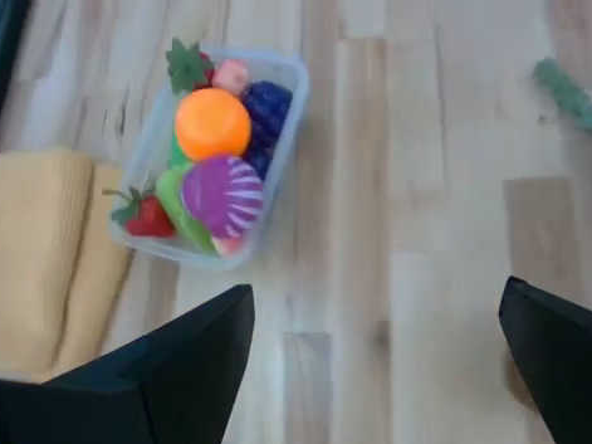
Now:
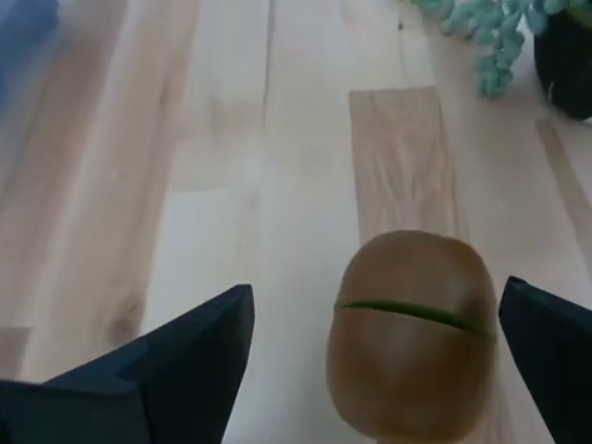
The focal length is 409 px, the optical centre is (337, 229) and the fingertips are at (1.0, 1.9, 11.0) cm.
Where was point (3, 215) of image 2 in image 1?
[297, 265]
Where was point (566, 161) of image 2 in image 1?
out of view
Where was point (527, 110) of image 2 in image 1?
out of view
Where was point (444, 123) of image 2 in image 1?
[570, 208]
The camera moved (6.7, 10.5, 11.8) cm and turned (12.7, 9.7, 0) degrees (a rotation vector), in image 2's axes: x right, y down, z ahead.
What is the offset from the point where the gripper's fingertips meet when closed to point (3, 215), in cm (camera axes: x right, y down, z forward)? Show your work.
Match in image 1: (297, 265)
Lens distortion: small
Corrected for the turn = (297, 265) rotated by (-12.7, -9.7, 0) degrees = (221, 363)
Parallax in x = 221 − 3 = 218 px
Pixels from centre = 221 − 337 = -116 px
Depth = (focal length × move right − pixels from centre × move ahead) ÷ parallax = (409 × 6.7 − (-116) × 11.8) ÷ 218 = (2740.3 − (-1368.8)) ÷ 218 = 4109.1 ÷ 218 = 18.8 cm
Right of the camera ≈ -15.6 cm
Down from the camera ≈ -0.7 cm
Offset = (right, down, depth) − fingertips = (-15.6, -0.7, 18.8) − (1.0, 1.9, 11.0) = (-16.6, -2.6, 7.8) cm
Would the fingertips close on that exact spot? no
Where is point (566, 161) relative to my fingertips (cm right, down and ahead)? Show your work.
Match in image 1: out of view, so can't triangulate
Depth ≈ 18.6 cm
Right of the camera = (x − centre x) × depth ÷ focal length = (566 − 337) × 18.6 ÷ 409 = 10.4 cm
Down from the camera = (y − centre y) × depth ÷ focal length = (161 − 229) × 18.6 ÷ 409 = -3.1 cm
Offset = (right, down, depth) − fingertips = (10.4, -3.1, 18.6) − (1.0, 1.9, 11.0) = (9.4, -5.0, 7.6) cm
Would the fingertips close on that exact spot? no
